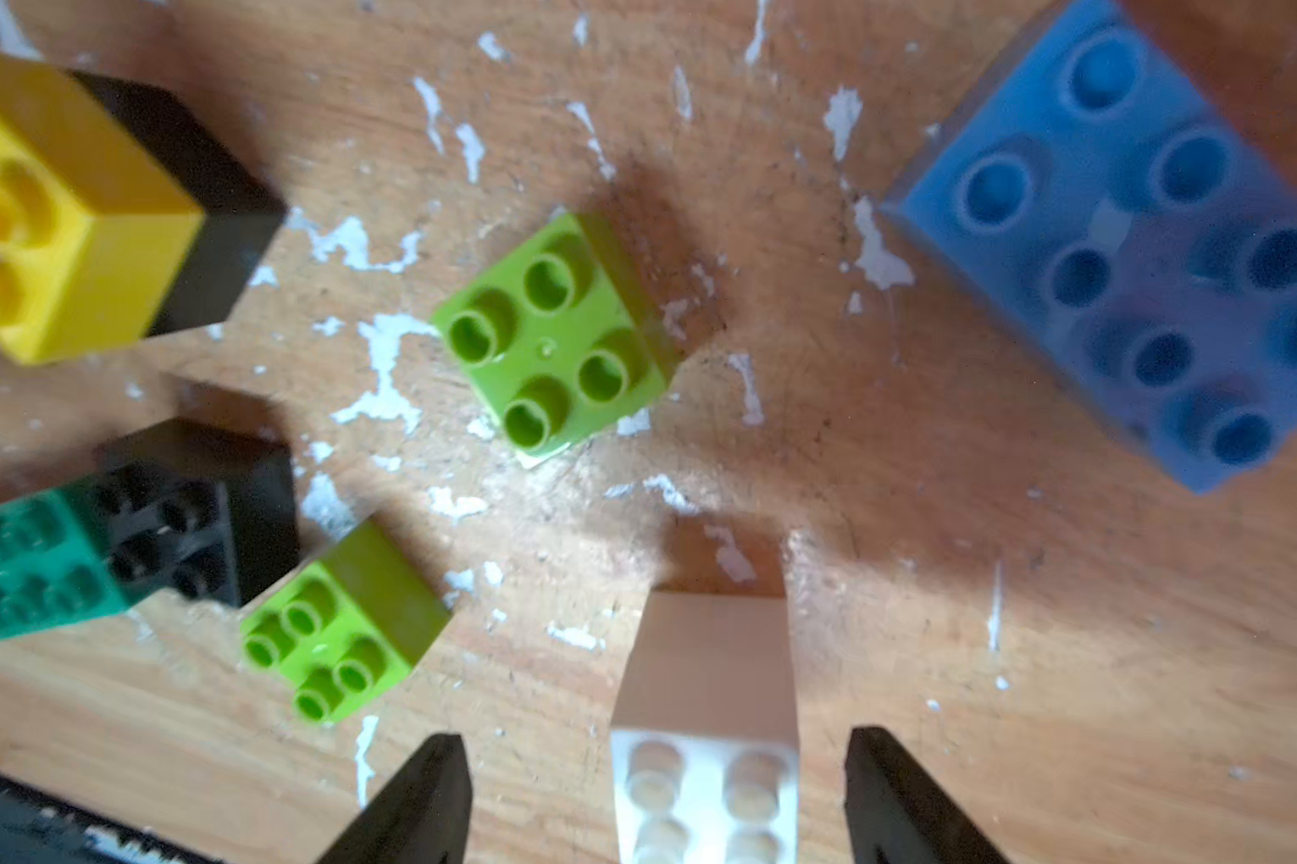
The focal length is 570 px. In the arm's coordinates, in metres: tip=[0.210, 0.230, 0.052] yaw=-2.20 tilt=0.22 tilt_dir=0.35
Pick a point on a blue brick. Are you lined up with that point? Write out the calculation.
Blue brick: at (1089, 193)
Where the gripper would land: (663, 748)
Gap right in the image ≈ 0.055 m
Gap up in the image ≈ 0.083 m
Image right, in the arm's axes = (cos(yaw), sin(yaw)) = (cos(-2.20), sin(-2.20)) = (-0.589, -0.808)
Image up, in the arm's axes = (-sin(yaw), cos(yaw)) = (0.808, -0.589)
Move = gap right × image right + gap up × image up = 0.055 × (-0.589, -0.808) + 0.083 × (0.808, -0.589) = (0.035, -0.093) m
Target = tip + move = (0.210, 0.230) + (0.035, -0.093) = (0.245, 0.137) m
Length of the move = √(0.035² + (-0.093)²) = 0.099 m
Lined up (within 0.02 m)? 0.099 ≥ 0.02, so no
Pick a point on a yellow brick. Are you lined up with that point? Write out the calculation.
Yellow brick: at (43, 225)
Where the gripper would land: (663, 748)
Gap right in the image ≈ -0.094 m
Gap up in the image ≈ 0.079 m
Image right, in the arm's axes = (cos(yaw), sin(yaw)) = (cos(-2.20), sin(-2.20)) = (-0.589, -0.808)
Image up, in the arm's axes = (-sin(yaw), cos(yaw)) = (0.808, -0.589)
Move = gap right × image right + gap up × image up = -0.094 × (-0.589, -0.808) + 0.079 × (0.808, -0.589) = (0.119, 0.029) m
Target = tip + move = (0.210, 0.230) + (0.119, 0.029) = (0.329, 0.259) m
Length of the move = √(0.119² + 0.029²) = 0.122 m
Lined up (within 0.02 m)? 0.122 ≥ 0.02, so no
